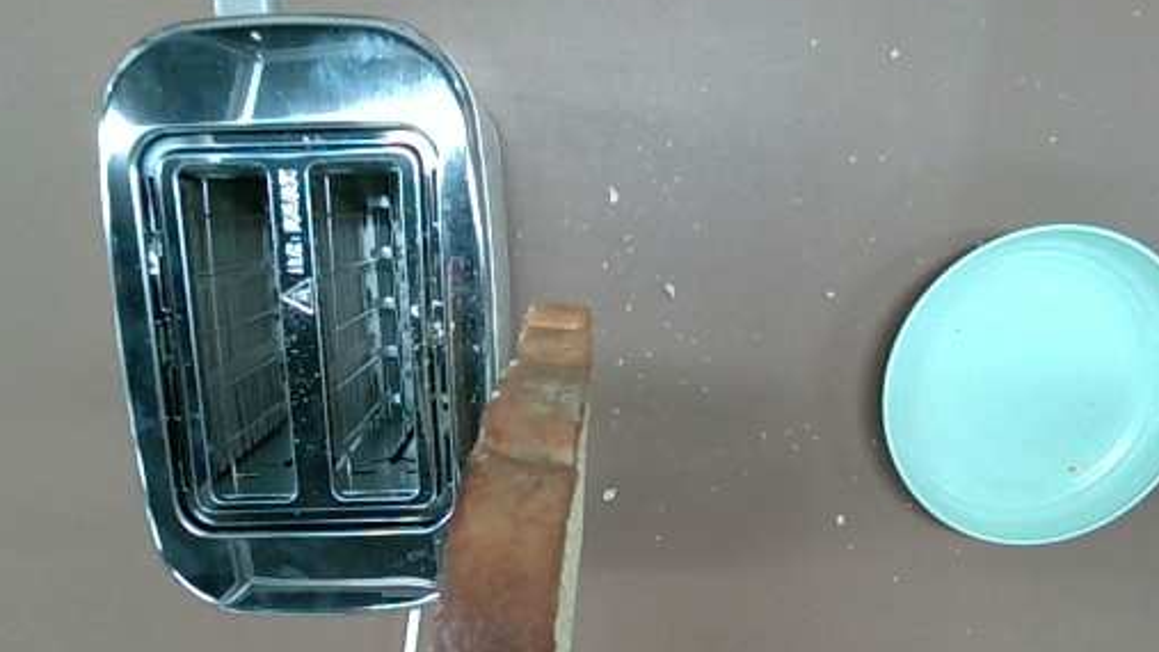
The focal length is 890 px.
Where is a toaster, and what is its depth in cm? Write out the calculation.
Location: (298, 312)
Edges: (276, 17), (346, 612)
Span in the image = √((346 − 276)² + (612 − 17)²) = 599 px
Real span ≈ 24.2 cm
Distance from the camera = focal length × real span / span in the image = 890 × 24.2 / 599 = 36.0 cm
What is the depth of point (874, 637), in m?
0.594
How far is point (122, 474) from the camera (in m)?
0.559
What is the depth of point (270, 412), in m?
0.421
